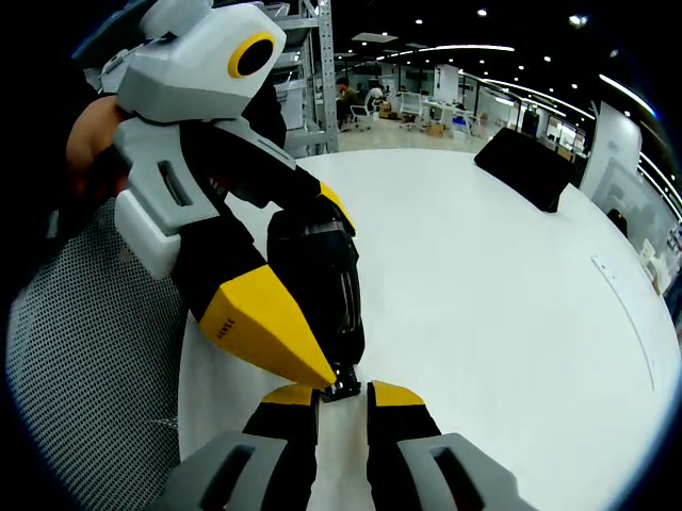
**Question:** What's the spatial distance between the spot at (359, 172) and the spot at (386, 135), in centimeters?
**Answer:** 331.4 cm

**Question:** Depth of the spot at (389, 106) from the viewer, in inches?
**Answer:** 137.0 in

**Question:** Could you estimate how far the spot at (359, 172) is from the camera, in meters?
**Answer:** 0.352 m

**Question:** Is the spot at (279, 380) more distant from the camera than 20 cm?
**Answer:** no

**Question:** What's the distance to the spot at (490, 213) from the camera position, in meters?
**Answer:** 0.256 m

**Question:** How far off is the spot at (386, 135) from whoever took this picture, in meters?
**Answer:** 2.994 m

